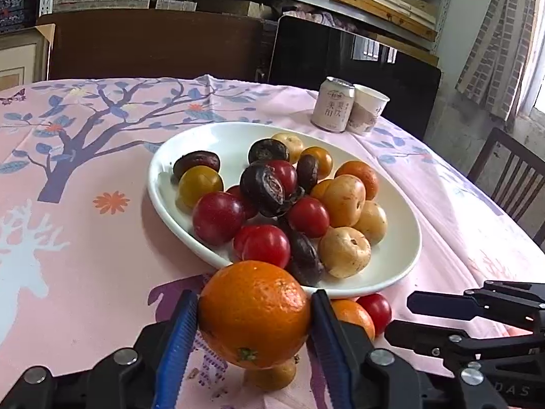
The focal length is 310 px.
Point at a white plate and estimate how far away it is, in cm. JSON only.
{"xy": [396, 254], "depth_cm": 25.3}
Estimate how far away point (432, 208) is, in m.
0.372
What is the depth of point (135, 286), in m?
0.199
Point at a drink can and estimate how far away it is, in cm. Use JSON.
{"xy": [334, 103], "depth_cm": 50.0}
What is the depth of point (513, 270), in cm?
30.1
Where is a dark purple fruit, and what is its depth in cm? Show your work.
Location: (199, 158)
Edge pixels: (173, 169), (219, 158)
Apparent span = sqrt((219 - 173)^2 + (169 - 158)^2) = 47 px
Physical span: about 4.1 cm
Distance from the camera = focal length * physical span / apparent span = 310 * 4.1 / 47 = 27.0 cm
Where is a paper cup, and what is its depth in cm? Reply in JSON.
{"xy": [368, 106], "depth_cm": 51.1}
